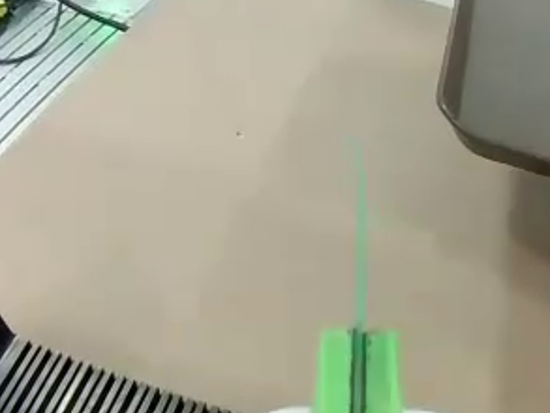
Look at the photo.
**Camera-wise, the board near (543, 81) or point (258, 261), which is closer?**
The board near (543, 81)

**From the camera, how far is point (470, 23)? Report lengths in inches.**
19.3 inches

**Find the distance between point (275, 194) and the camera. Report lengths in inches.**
22.2 inches

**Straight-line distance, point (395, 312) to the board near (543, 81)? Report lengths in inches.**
7.8 inches

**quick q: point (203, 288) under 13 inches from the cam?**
No

